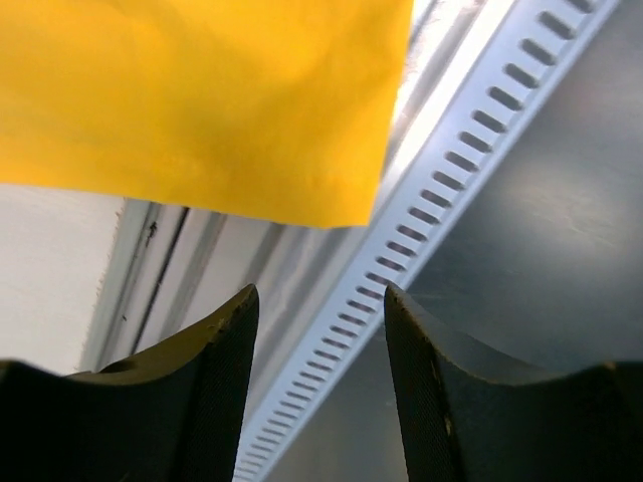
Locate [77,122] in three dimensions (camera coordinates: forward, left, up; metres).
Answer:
(0.166, 0.106, 0.052)

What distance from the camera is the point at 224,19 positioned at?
155mm

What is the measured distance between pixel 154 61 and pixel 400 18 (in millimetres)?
102

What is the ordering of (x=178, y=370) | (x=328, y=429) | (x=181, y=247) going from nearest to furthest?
(x=178, y=370) < (x=181, y=247) < (x=328, y=429)

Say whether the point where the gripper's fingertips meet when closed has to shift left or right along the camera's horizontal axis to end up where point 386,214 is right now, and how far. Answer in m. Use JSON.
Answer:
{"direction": "right", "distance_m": 0.034}

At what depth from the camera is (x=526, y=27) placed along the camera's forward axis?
16.6 centimetres

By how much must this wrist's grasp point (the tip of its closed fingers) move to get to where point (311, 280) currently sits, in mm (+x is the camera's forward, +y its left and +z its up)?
(77, 6, -3)

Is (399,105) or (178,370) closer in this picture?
(178,370)

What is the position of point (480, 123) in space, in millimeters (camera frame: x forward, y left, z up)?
(185, -74, 57)

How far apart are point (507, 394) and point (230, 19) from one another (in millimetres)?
163

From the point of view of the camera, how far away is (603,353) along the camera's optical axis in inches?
10.51

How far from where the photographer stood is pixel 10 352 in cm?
24.2

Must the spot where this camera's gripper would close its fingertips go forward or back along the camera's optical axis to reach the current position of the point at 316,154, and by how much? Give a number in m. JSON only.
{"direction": "forward", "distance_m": 0.036}

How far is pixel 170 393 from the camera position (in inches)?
2.58

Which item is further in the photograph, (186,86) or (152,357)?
(186,86)

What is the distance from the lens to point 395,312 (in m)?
0.13

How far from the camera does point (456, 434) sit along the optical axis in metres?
0.07

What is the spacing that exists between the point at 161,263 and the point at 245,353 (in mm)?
115

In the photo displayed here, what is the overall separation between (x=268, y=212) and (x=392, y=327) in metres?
0.09

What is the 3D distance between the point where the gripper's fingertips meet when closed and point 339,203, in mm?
62

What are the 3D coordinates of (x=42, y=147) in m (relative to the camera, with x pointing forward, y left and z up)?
(0.171, 0.124, 0.043)

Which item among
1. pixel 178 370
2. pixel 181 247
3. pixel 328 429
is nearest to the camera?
pixel 178 370

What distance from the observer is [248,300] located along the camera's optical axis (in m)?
0.13

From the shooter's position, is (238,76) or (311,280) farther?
(311,280)

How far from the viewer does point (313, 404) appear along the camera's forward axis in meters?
0.28

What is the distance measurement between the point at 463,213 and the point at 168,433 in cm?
18.1

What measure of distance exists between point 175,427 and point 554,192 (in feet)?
0.69
